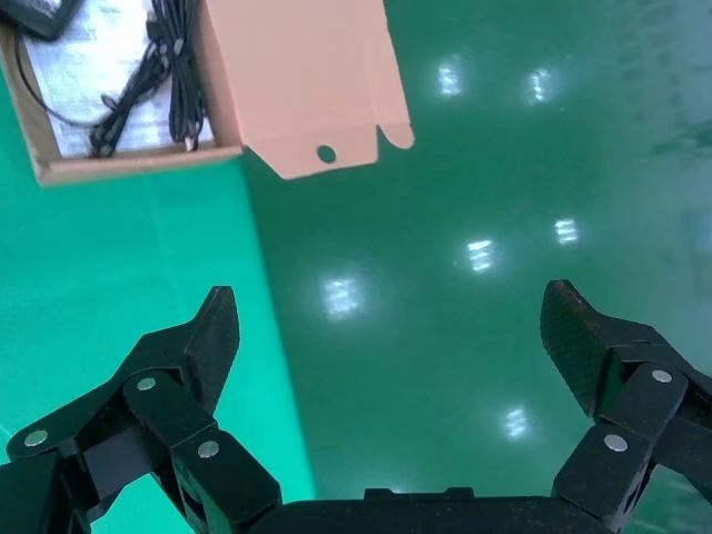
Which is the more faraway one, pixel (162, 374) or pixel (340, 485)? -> I'd go with pixel (340, 485).
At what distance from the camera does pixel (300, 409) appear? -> 54.9 centimeters or so.
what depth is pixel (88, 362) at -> Its depth is about 42.9 centimeters.
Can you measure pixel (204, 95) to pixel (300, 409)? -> Straight line: 35.7 centimeters.
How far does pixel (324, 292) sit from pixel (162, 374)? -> About 47.0 centimeters, straight-line.
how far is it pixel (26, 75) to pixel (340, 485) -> I get 52.5 centimeters.
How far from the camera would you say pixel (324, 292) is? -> It's 57.3 centimeters away.
